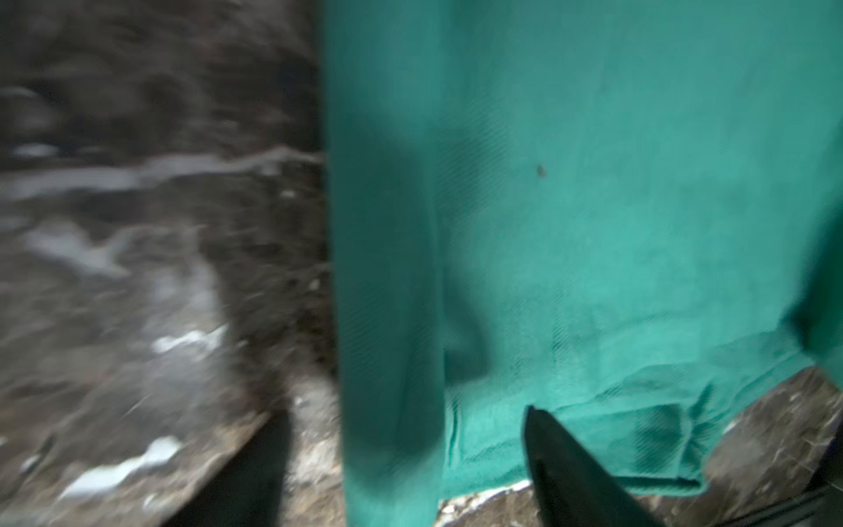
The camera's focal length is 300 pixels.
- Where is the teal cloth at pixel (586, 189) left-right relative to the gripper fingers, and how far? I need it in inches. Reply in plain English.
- It's 2.3 inches to the right.
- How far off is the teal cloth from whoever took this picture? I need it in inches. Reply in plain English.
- Depth: 4.0 inches.
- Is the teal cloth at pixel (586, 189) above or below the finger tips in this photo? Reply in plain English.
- In the photo, the teal cloth at pixel (586, 189) is above the finger tips.
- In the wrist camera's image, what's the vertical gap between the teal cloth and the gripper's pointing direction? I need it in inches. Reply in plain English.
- Moving 2.4 inches up aligns it.
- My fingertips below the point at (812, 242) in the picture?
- Yes.
